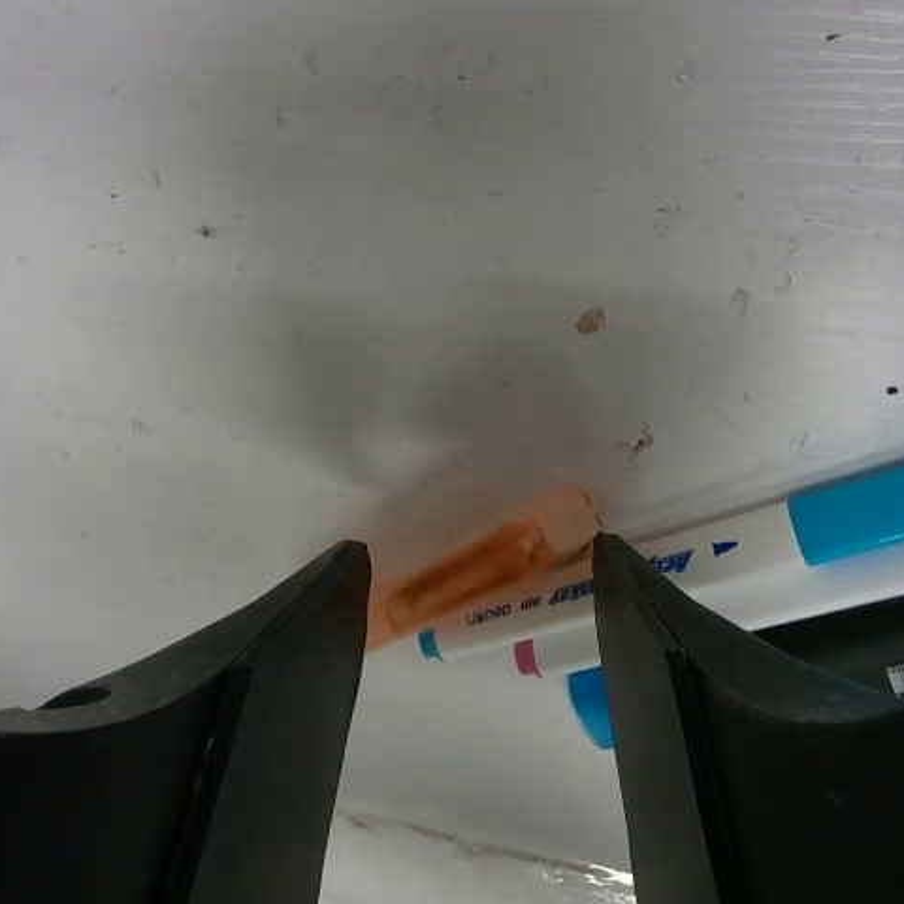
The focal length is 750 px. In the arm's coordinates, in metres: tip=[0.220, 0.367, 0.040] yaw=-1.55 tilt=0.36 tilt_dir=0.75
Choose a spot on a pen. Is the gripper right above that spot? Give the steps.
Pen: pixel (710, 558)
Where the gripper would land: (494, 518)
Error right in the picture ≈ 0.044 m
Error up in the picture ≈ 0.003 m
Picture right, in the arm's axes = (cos(yaw), sin(yaw)) = (cos(-1.55), sin(-1.55)) = (0.021, -1.000)
Picture up, in the arm's axes = (-sin(yaw), cos(yaw)) = (1.000, 0.021)
Move = error right × picture right + error up × picture up = 0.044 × (0.021, -1.000) + 0.003 × (1.000, 0.021) = (0.004, -0.044) m
Goal = tip + move = (0.220, 0.367) + (0.004, -0.044) = (0.224, 0.323) m
Distance to move = √(0.004² + (-0.044)²) = 0.044 m
Lined up (within 0.02 m)? 0.044 ≥ 0.02, so no
